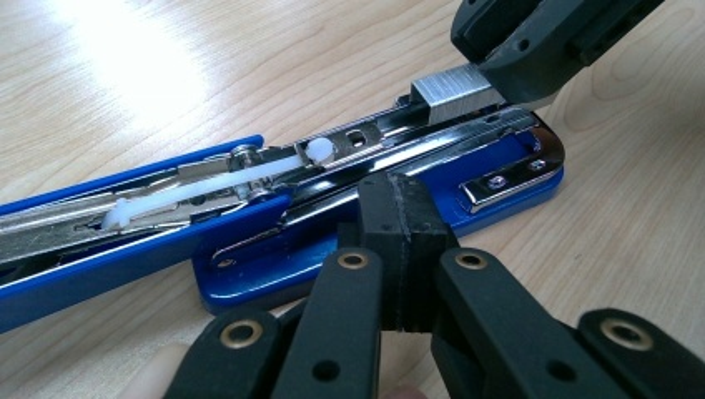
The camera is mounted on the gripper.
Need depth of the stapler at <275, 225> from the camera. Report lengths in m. ~0.099 meters
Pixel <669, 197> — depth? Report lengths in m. ~0.139 meters
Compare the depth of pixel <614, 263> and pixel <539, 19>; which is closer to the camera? pixel <539, 19>
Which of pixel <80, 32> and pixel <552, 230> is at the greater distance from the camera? pixel <80, 32>
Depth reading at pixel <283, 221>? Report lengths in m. ~0.102 meters
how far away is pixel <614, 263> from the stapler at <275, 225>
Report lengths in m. ~0.114 meters
